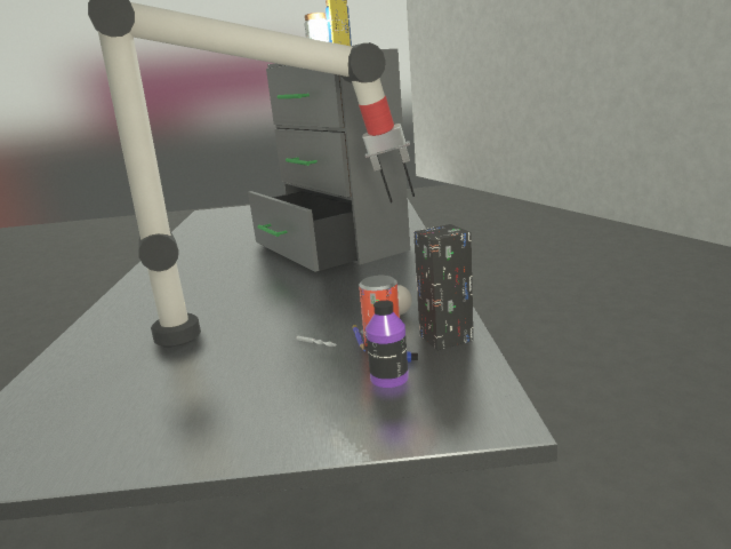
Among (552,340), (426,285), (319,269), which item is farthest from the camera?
(552,340)

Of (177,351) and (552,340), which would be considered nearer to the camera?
(177,351)

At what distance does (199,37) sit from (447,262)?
563 millimetres

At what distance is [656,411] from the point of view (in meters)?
1.780

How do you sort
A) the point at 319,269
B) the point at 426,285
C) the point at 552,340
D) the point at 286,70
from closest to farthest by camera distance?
1. the point at 426,285
2. the point at 319,269
3. the point at 286,70
4. the point at 552,340

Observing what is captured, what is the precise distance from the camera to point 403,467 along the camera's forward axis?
2.289ft

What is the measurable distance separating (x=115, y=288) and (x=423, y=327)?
86.0 centimetres

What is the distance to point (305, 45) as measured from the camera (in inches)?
38.64

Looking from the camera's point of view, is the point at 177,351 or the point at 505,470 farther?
the point at 505,470

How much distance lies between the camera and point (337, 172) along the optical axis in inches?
54.30

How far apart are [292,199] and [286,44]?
0.763 m

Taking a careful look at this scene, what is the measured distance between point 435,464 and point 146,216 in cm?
66.1

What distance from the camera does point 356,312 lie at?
1.139 metres

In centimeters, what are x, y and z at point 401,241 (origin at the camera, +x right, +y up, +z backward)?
(9.7, 8.8, -148.5)

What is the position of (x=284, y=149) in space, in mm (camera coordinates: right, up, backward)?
(-234, 364, -1606)

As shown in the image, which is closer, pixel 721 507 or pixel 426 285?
pixel 426 285

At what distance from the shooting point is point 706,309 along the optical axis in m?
2.434

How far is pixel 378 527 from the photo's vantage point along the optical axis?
4.663 ft

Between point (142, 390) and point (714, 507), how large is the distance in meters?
1.392

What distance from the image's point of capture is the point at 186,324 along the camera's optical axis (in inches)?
42.15

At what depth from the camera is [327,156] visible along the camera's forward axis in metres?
1.403

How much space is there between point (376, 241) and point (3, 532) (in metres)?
1.301

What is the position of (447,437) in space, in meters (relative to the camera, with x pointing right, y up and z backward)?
(0.108, -0.214, -0.727)
